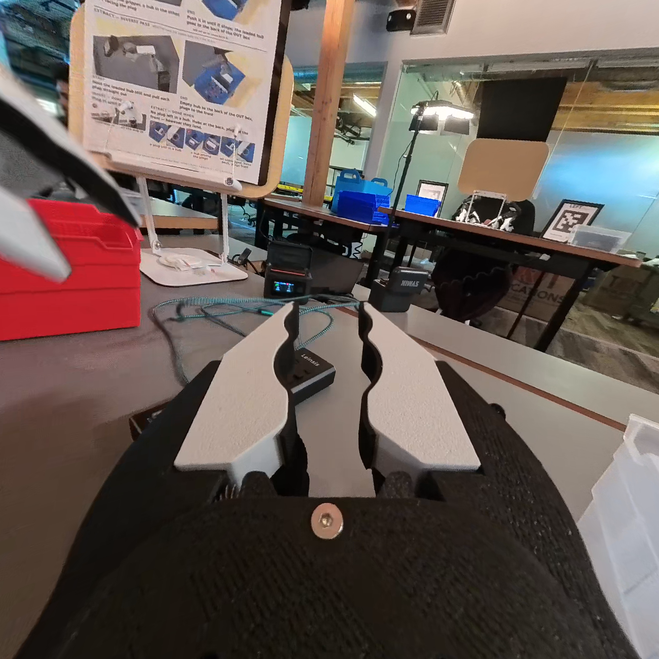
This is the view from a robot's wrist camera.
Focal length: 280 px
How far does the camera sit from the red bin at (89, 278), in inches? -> 10.5 in
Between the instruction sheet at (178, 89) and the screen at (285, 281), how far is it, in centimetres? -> 34.9 cm
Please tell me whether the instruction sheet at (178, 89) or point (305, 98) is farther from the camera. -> point (305, 98)
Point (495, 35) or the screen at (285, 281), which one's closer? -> the screen at (285, 281)
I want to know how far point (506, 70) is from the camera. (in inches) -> 112.5 in
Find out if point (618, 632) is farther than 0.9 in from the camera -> yes
